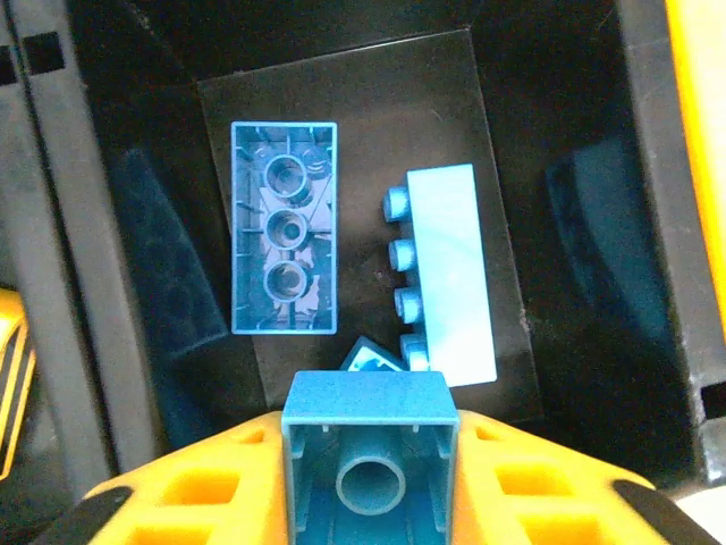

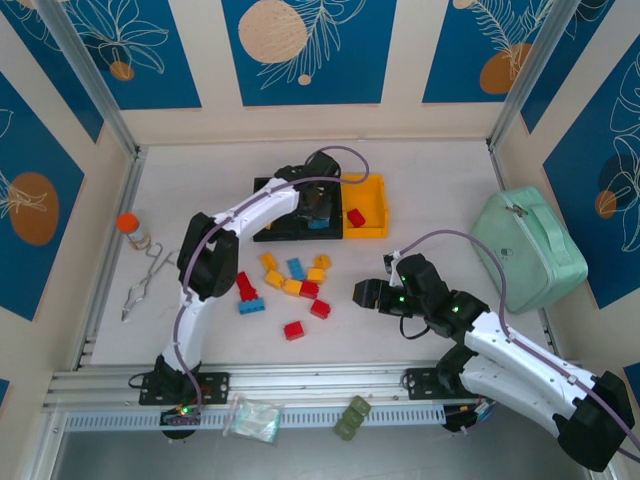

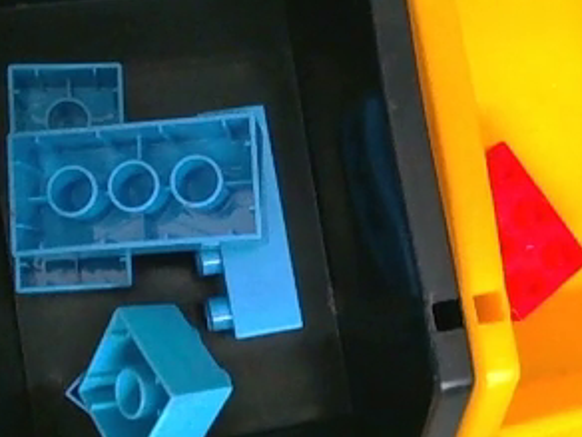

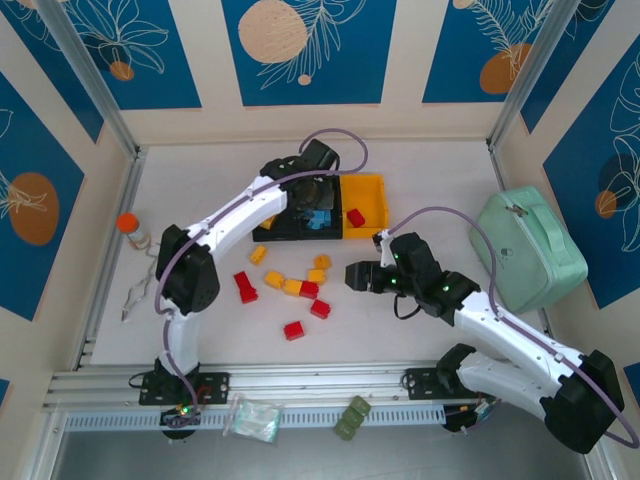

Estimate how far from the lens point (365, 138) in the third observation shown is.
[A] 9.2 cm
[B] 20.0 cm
[B] 20.0 cm
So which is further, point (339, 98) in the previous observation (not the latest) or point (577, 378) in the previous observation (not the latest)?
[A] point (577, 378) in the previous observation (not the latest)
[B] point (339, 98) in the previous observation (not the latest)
[A] point (577, 378) in the previous observation (not the latest)
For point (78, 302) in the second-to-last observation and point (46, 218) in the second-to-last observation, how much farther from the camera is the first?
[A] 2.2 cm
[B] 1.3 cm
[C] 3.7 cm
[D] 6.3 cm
[C] 3.7 cm
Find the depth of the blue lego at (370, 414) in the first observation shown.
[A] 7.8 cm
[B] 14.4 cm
[A] 7.8 cm
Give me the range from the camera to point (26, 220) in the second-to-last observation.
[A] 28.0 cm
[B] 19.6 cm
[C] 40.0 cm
[B] 19.6 cm
